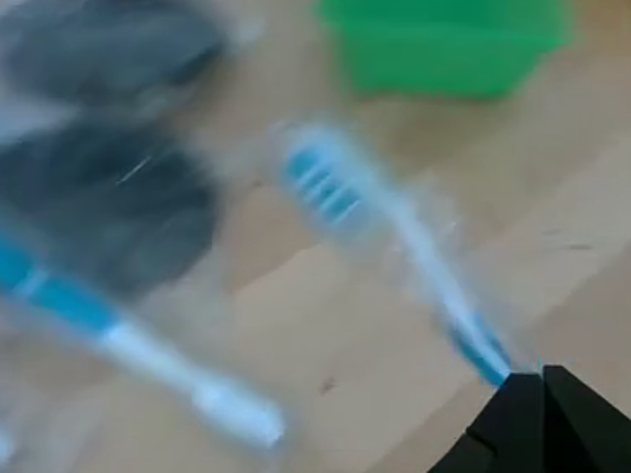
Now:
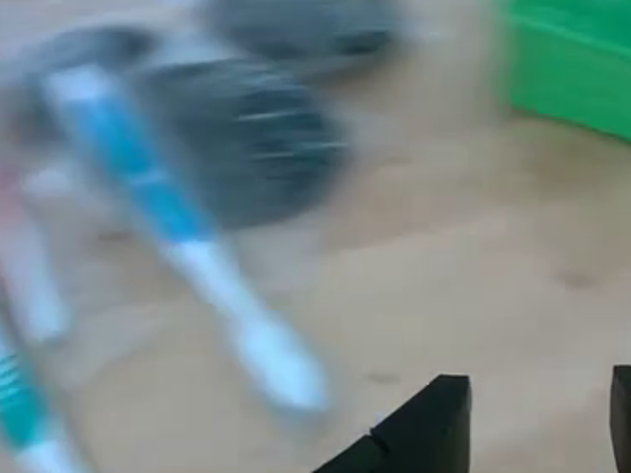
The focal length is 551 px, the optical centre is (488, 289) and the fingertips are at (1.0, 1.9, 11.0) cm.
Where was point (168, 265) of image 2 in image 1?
[92, 357]
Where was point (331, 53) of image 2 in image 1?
[163, 87]
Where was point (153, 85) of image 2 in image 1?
out of view
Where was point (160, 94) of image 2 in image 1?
[0, 185]
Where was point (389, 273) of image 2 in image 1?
[297, 294]
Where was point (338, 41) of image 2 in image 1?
[163, 70]
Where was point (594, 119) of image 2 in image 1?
[439, 88]
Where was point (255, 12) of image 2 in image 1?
[59, 58]
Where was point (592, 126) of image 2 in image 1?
[439, 93]
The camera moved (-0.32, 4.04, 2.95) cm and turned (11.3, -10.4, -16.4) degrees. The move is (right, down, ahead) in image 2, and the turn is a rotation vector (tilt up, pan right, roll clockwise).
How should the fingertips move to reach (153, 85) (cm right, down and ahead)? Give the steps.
Same point in image 1: out of view, so can't triangulate
Depth ≈ 23.5 cm
Right of the camera ≈ -14.5 cm
Down from the camera ≈ -8.8 cm
Offset = (right, down, depth) - fingertips = (-14.5, -8.8, 23.5) - (1.0, 1.9, 11.0) = (-15.5, -10.7, 12.5) cm
Between the fingers? no
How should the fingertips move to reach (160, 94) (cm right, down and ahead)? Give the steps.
Same point in image 1: (0, 185)
Lens distortion: small
With the camera's turn undone = (0, 185) rotated by (-11.3, 10.4, 16.4) degrees = (193, 200)
Disparity in y = 200 - 94 = 106 px
Pixels from centre = 200 - 289 = -89 px
Depth = (focal length × move down - pixels from centre × move ahead) / disparity = (551 × 4.04 - (-89) × 2.95) / 106 = (2226.04 - (-262.55)) / 106 = 2488.59 / 106 = 23.5 cm
Right of the camera ≈ -14.2 cm
Down from the camera ≈ -8.4 cm
Offset = (right, down, depth) - fingertips = (-14.2, -8.4, 23.5) - (1.0, 1.9, 11.0) = (-15.2, -10.3, 12.5) cm
Between the fingers? no
